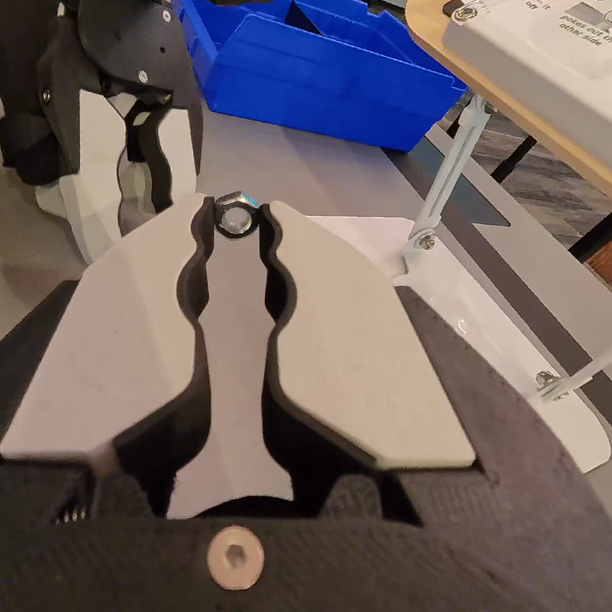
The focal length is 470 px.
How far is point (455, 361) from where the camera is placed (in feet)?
0.282

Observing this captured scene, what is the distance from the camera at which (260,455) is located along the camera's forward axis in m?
0.234

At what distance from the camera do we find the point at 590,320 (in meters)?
0.486

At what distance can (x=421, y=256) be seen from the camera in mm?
412

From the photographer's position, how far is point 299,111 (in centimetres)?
45.9

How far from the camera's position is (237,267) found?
1.003 feet

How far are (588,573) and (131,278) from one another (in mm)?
80

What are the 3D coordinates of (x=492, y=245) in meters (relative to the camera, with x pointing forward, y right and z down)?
(0.502, 0.183, -0.071)

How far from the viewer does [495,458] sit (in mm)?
73

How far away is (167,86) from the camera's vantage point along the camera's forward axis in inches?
9.14

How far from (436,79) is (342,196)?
0.174 metres

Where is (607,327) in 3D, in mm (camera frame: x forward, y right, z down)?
(493, 273, 9)

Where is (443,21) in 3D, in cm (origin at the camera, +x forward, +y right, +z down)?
(28.5, 8.6, -18.4)

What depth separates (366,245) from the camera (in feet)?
1.276

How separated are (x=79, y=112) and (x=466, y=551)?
21.5 centimetres
